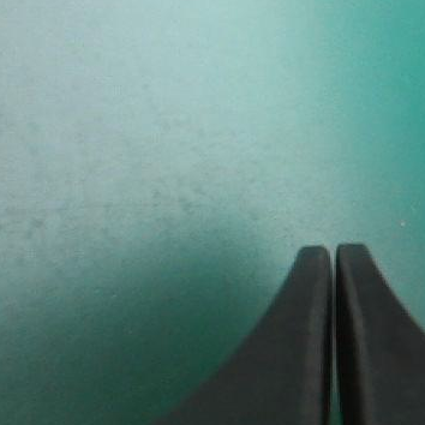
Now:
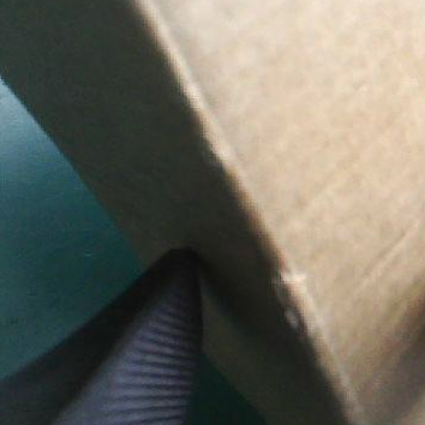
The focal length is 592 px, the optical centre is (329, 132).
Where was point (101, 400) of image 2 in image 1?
on the gripper
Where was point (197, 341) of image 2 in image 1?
on the gripper
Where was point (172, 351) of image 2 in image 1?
on the gripper
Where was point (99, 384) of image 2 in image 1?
on the gripper
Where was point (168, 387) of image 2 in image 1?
on the gripper
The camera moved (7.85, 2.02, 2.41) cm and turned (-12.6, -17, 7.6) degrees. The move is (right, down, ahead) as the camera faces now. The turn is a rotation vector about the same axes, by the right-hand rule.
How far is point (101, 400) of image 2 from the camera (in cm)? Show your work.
In image 1: it moves with the camera, so can't triangulate
Depth ~ 7.1 cm
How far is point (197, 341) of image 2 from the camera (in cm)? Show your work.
In image 1: it moves with the camera, so can't triangulate
Depth ~ 11.4 cm
